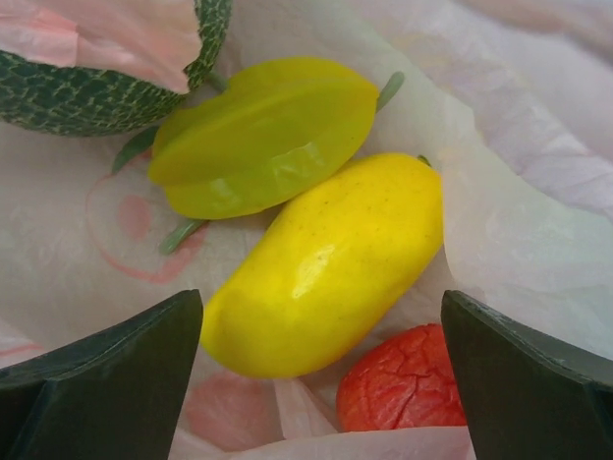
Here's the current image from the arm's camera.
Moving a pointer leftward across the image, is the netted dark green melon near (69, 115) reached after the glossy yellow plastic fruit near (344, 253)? yes
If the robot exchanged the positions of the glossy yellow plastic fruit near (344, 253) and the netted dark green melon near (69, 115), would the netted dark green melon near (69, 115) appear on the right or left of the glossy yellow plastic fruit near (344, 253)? right
